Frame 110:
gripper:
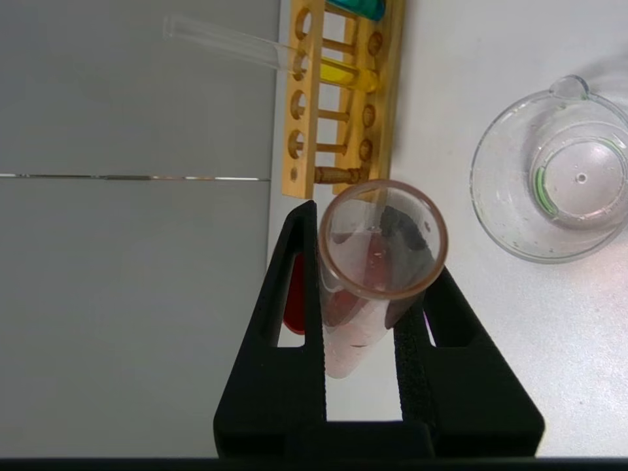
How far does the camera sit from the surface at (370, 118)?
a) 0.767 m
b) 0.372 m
b) 0.372 m
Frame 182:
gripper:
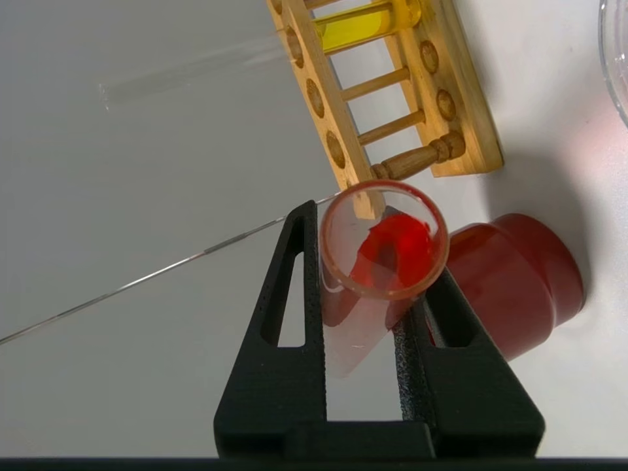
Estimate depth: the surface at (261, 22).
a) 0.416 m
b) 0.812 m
a) 0.416 m
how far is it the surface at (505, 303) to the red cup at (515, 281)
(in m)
0.013 m.
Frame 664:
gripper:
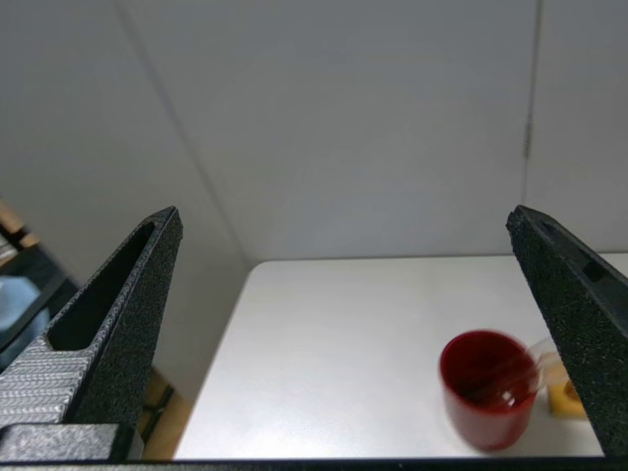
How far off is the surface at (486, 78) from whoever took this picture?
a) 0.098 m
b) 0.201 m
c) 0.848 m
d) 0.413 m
d) 0.413 m
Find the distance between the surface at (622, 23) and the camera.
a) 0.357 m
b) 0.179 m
a) 0.357 m
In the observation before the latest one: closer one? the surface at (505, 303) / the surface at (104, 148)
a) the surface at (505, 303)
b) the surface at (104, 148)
a) the surface at (505, 303)
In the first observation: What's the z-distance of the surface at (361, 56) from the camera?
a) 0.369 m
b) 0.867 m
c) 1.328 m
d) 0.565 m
a) 0.369 m
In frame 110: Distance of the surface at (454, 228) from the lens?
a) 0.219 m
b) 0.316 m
b) 0.316 m
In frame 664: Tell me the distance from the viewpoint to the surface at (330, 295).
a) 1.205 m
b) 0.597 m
b) 0.597 m
